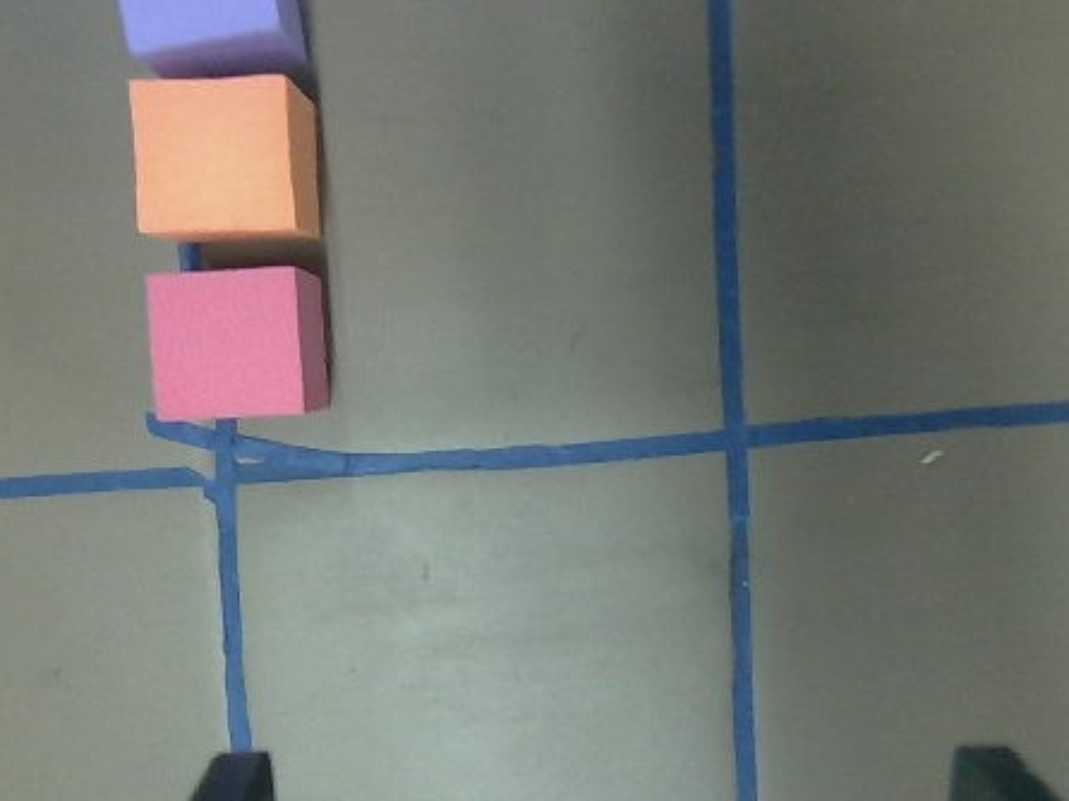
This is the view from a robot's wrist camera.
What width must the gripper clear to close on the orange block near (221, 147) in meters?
Around 0.066 m
